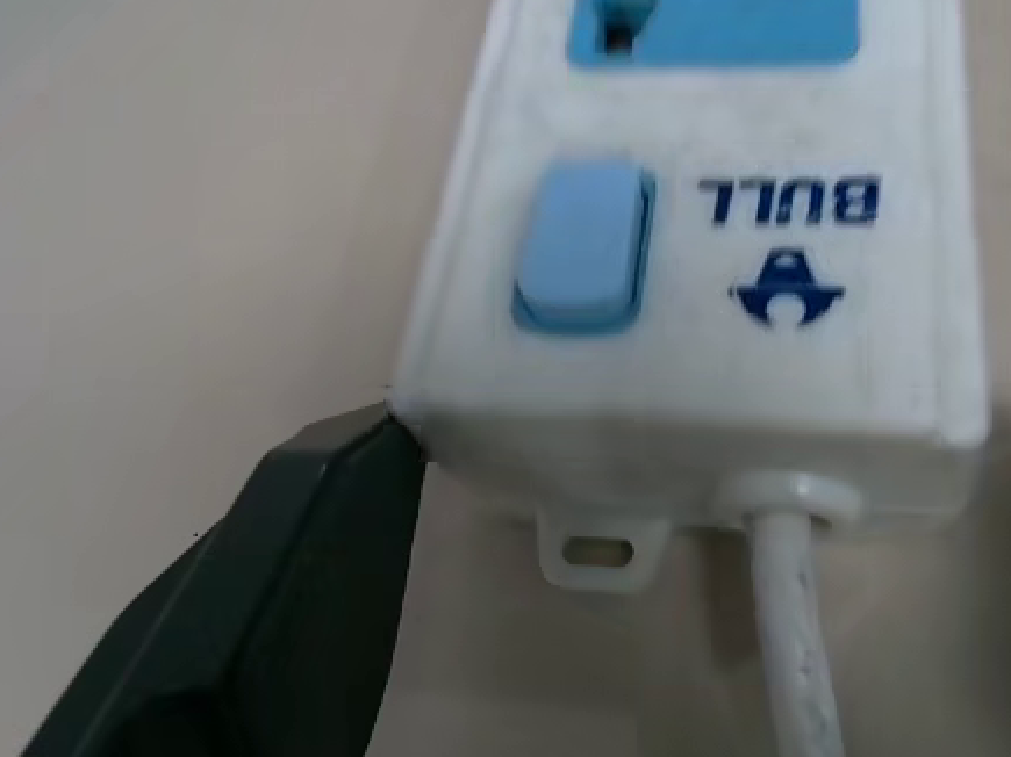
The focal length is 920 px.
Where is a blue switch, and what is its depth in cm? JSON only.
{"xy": [584, 256], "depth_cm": 8.8}
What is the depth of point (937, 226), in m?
0.089
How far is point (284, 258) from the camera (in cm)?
13.2
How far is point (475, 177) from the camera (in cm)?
10.0
